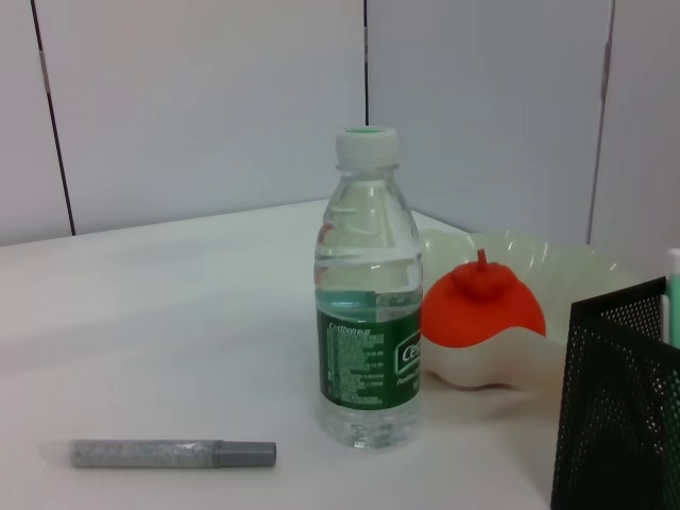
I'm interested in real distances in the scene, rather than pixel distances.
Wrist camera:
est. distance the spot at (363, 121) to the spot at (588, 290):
496 mm
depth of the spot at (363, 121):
914 mm
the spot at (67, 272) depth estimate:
653 mm
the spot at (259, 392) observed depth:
429 mm
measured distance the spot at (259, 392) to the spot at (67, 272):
325 mm
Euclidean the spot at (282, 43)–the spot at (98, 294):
413 mm
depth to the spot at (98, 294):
596 mm
